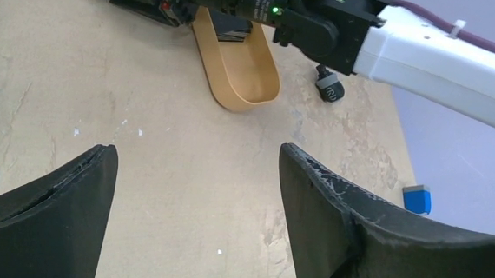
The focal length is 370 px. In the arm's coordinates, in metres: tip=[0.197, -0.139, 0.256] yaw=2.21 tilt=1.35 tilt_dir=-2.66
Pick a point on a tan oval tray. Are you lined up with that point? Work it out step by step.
Tan oval tray: pixel (240, 68)
Where the gripper would land if it went straight down: (38, 220)
Error right in the image ≈ 0.228 m
Error up in the image ≈ 0.230 m
Image right, in the arm's axes = (cos(yaw), sin(yaw)) = (cos(2.21), sin(2.21)) = (-0.597, 0.803)
Image up, in the arm's axes = (-sin(yaw), cos(yaw)) = (-0.803, -0.597)
Move = error right · image right + error up · image up = 0.228 · (-0.597, 0.803) + 0.230 · (-0.803, -0.597) = (-0.321, 0.046) m
Target = tip + move = (0.197, -0.139) + (-0.321, 0.046) = (-0.124, -0.093) m
Distance to move = √((-0.321)² + 0.046²) = 0.324 m
Lined up (within 0.02 m)? 0.324 ≥ 0.02, so no
